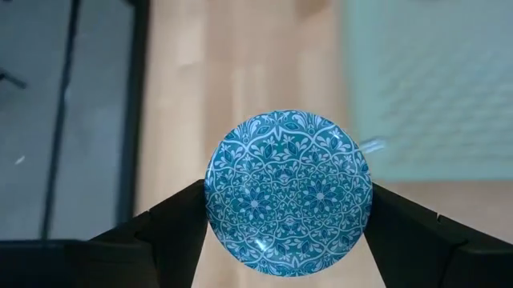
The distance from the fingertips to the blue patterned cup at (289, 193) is 2.2 centimetres.
